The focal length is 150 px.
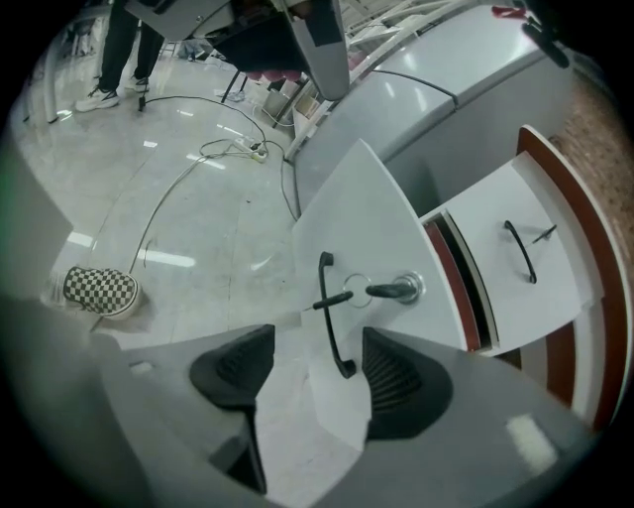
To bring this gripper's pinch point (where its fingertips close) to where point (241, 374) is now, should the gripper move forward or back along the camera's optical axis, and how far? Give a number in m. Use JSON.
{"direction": "back", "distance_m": 0.049}

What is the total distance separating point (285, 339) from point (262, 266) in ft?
0.79

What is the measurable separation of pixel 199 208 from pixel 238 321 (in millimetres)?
372

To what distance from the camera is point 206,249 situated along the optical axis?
1.224ft

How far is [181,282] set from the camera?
0.987 ft

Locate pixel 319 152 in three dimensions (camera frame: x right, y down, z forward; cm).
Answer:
(0.3, -46.5, 60.6)

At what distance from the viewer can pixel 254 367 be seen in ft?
0.23

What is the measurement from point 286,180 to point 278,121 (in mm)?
793

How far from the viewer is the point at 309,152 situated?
68.3 cm

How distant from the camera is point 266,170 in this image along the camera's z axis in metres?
0.67

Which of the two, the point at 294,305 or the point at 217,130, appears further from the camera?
the point at 217,130

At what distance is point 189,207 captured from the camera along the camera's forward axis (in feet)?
1.24

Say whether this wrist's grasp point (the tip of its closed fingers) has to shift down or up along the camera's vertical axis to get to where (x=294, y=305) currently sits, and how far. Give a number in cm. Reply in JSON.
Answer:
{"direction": "down", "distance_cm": 11.5}

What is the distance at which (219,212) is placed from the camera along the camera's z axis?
439mm

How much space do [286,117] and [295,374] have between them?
5.881 ft

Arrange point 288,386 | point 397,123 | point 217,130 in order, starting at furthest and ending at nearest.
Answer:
point 217,130 > point 288,386 > point 397,123

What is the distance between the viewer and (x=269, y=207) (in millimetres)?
587

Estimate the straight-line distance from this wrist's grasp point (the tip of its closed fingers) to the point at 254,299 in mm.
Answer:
360

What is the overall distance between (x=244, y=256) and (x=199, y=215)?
0.648ft

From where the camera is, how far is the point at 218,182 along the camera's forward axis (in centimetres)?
47.4

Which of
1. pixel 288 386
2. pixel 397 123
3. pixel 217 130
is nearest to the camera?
pixel 397 123

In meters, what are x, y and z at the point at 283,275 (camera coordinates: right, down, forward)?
(-0.119, 0.072, 0.498)

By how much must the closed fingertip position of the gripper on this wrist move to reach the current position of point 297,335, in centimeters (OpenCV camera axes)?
(-6.0, 20.5, 33.0)

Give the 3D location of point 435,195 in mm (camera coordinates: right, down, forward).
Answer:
(538, -269, 561)

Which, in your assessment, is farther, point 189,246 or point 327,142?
point 327,142

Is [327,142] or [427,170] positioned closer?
[427,170]

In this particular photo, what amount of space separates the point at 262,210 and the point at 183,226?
28.5cm
